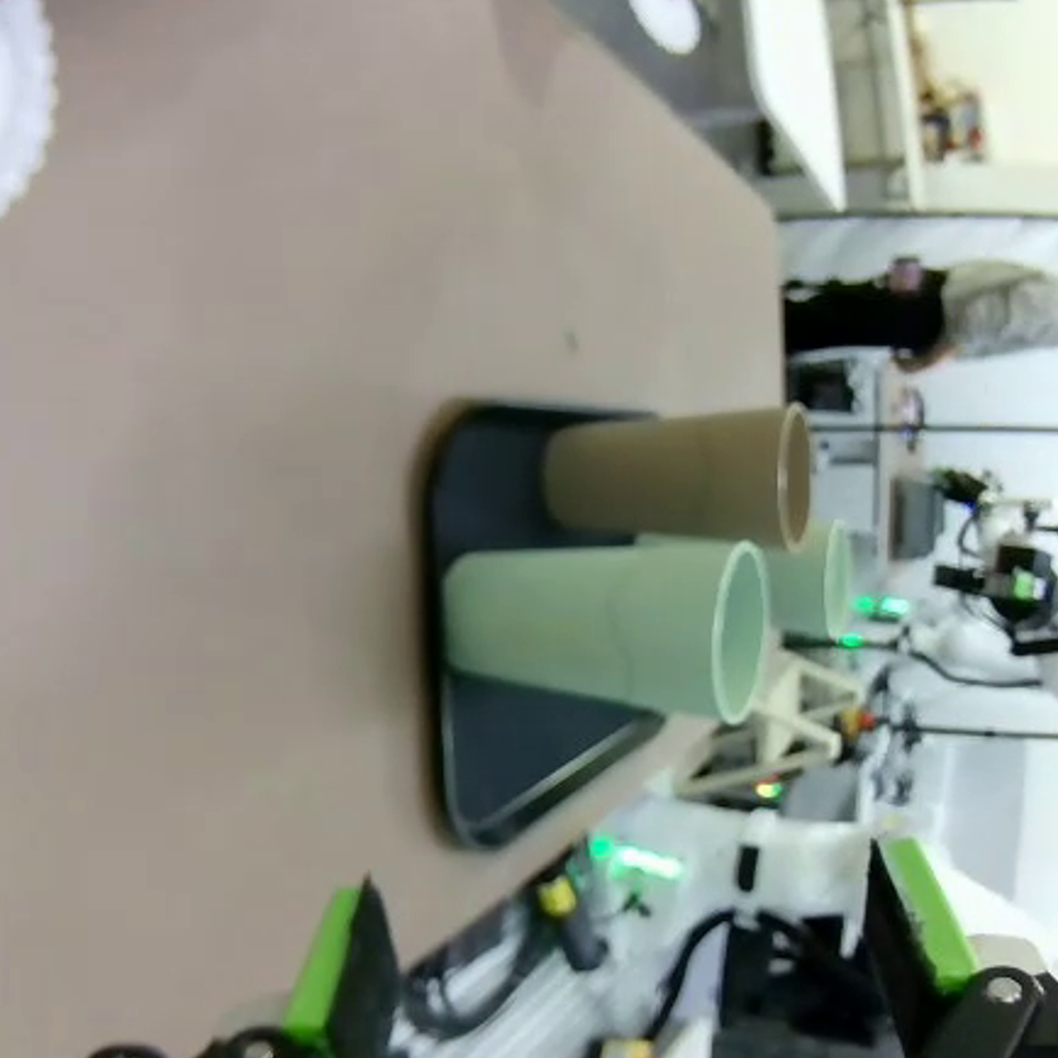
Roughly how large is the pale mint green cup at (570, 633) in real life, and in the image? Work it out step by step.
Real span ≈ 17.0 cm
Edges: (444, 633), (766, 633)
Apparent span = 766 - 444 = 322 px
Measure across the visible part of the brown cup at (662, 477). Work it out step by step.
Real span ≈ 16.7 cm
Edges: (544, 477), (810, 477)
Apparent span = 810 - 544 = 266 px
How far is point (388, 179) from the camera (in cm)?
41.8
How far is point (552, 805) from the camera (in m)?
0.566
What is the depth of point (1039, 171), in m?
3.027
